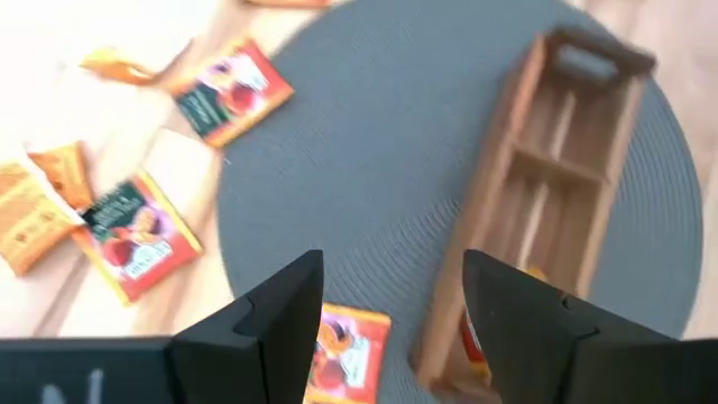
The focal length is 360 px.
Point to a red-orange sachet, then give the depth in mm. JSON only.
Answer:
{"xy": [350, 348], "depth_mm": 251}

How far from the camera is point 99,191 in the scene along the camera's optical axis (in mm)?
263

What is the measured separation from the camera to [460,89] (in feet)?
0.947

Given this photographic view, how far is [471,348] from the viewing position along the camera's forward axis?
0.246 metres

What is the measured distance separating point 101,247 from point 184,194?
2.63 inches

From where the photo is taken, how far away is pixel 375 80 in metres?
0.286

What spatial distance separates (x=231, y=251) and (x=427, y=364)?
154 millimetres

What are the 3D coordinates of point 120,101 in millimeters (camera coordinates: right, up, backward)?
(-184, 79, -274)

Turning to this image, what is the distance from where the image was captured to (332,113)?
28.0 cm

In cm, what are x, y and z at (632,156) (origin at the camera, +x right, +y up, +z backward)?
(21.7, 3.9, -28.8)

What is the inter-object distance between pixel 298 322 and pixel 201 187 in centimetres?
21.9

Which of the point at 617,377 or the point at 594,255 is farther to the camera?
the point at 594,255

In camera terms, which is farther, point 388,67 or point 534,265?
point 388,67

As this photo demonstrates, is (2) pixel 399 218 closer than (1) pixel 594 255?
No

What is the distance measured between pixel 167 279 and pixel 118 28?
0.647 feet

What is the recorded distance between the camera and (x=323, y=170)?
274mm

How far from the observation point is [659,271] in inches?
10.88

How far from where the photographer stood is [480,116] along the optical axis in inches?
11.27
